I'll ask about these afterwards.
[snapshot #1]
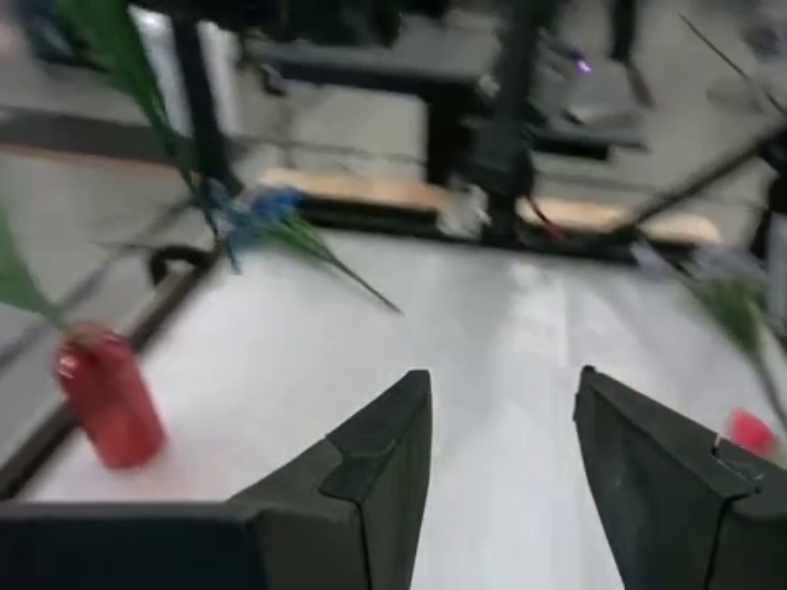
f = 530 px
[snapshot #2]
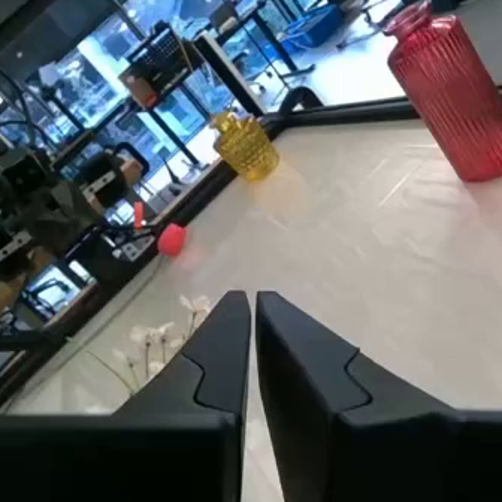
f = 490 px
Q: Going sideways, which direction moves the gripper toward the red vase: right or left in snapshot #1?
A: Left.
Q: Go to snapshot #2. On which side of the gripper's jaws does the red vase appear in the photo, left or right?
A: Right.
